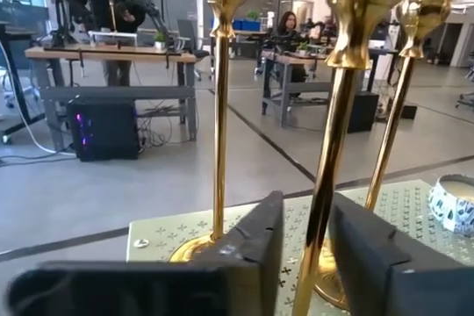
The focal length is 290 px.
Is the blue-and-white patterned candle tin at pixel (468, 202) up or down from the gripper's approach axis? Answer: It's down in the gripper's frame.
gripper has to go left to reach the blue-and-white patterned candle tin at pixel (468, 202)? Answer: nope
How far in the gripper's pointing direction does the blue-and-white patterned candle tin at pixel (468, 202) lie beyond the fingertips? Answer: About 11.9 cm, forward only.
